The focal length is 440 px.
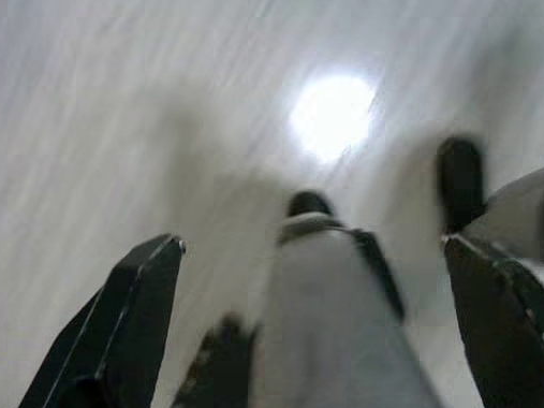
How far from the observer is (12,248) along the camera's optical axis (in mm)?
617

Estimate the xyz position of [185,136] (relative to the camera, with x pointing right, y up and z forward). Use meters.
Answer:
(-0.115, 0.089, 0.588)

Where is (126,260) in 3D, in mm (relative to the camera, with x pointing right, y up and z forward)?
(-30, -12, 90)

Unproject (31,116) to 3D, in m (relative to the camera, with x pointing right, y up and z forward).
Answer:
(-0.319, 0.116, 0.588)

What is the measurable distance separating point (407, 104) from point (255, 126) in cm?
20.4

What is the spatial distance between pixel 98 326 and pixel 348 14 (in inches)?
22.41

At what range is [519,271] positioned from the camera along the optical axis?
83mm

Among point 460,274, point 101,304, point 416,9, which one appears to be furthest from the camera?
point 416,9

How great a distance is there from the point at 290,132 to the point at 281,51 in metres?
0.106

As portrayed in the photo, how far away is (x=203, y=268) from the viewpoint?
0.608 metres

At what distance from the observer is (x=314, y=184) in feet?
1.953

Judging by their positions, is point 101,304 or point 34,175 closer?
point 101,304

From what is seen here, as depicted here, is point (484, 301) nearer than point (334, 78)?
Yes

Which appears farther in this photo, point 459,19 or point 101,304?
point 459,19

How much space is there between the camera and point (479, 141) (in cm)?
58.0

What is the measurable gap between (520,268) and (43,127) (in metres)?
0.627

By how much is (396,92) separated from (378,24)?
0.299ft

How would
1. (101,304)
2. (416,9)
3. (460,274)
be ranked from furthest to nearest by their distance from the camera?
1. (416,9)
2. (460,274)
3. (101,304)

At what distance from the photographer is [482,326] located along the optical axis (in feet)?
0.292

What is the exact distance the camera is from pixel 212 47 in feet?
1.870

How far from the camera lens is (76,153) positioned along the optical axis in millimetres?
593

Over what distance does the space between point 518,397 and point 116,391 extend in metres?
0.068

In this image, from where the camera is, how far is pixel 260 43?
0.568 metres
